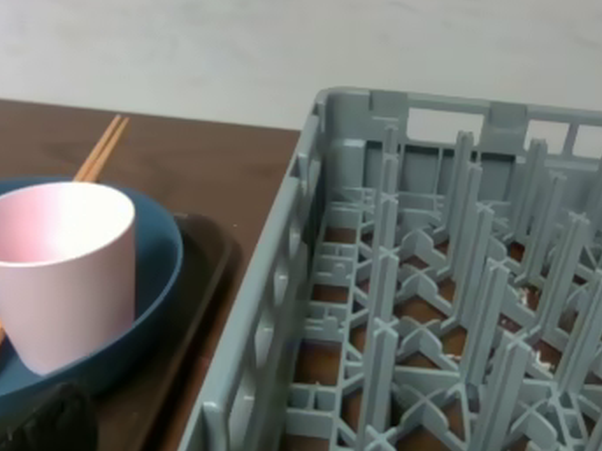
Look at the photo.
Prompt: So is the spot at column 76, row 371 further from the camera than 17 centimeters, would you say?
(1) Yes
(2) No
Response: (1) Yes

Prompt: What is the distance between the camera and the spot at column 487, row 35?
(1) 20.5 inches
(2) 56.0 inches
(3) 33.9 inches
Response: (1) 20.5 inches

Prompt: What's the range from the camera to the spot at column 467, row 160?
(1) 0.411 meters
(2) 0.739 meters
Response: (1) 0.411 meters

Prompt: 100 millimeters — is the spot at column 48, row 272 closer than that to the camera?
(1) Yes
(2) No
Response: (2) No

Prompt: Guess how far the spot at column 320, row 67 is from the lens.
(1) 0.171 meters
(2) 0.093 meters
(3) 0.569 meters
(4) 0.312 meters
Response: (3) 0.569 meters

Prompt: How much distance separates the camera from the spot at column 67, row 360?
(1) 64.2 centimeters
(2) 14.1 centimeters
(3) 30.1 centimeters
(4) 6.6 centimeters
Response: (3) 30.1 centimeters

